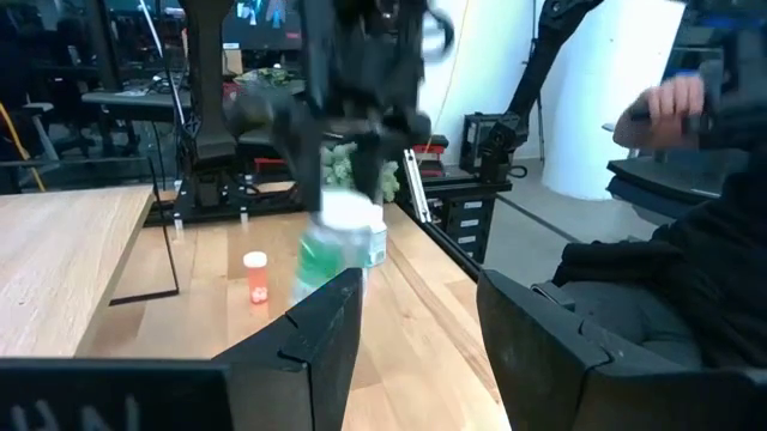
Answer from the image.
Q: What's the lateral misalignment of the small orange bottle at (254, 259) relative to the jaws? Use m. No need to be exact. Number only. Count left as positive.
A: +0.17
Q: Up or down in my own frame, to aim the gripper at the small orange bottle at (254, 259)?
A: down
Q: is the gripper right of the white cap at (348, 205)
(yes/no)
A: Yes
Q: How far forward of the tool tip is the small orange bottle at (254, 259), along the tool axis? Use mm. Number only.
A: 329
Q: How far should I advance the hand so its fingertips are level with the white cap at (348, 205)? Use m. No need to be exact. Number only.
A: 0.23
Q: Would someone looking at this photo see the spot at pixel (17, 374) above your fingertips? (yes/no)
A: No
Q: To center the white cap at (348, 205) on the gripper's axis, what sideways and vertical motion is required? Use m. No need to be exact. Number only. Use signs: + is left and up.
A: (+0.04, -0.05)
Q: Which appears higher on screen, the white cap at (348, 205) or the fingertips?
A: The white cap at (348, 205)
